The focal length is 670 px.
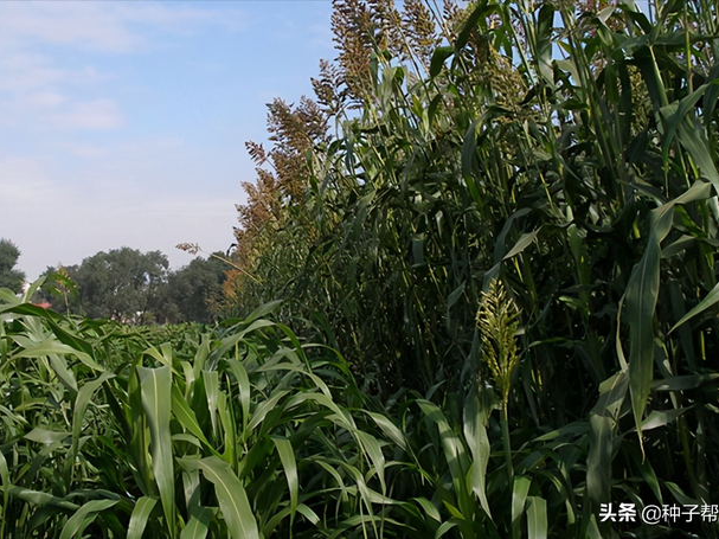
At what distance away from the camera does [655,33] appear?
4.41ft

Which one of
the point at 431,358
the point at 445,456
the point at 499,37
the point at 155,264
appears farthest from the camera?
the point at 155,264

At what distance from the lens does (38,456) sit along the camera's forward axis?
4.79 feet

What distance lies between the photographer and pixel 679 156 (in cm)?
136

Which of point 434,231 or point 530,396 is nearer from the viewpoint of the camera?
point 530,396

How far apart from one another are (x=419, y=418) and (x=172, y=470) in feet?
2.51

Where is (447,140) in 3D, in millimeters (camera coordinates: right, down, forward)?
(239, -352, 1831)

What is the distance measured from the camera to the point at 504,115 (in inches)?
61.6

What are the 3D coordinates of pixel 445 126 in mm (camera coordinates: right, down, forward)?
(275, -456, 2136)

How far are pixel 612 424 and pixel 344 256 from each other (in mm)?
1456

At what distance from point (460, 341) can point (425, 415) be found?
0.91 feet

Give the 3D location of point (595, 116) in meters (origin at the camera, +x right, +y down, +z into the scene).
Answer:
(0.49, -0.32, 1.39)

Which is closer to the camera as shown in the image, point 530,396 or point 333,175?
point 530,396

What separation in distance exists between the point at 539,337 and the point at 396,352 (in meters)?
0.63

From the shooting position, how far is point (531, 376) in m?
1.45

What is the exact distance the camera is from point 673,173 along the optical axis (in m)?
1.48

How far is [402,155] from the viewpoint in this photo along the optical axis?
256 centimetres

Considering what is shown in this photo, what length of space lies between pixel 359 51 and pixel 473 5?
0.48 meters

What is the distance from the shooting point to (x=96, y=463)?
1415 millimetres

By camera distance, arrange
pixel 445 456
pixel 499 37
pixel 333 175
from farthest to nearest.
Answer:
pixel 333 175
pixel 499 37
pixel 445 456

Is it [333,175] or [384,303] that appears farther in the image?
[333,175]

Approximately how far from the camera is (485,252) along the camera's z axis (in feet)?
5.63

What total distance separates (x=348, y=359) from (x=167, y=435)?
1238 millimetres
